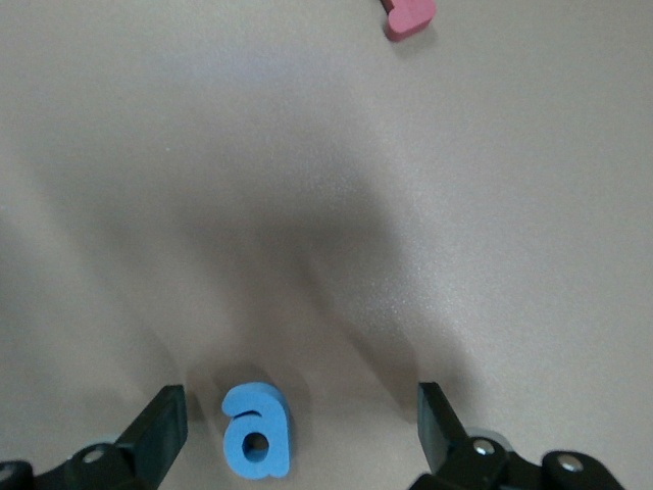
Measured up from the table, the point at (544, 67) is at 0.0 centimetres.
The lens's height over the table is 14.7 centimetres.
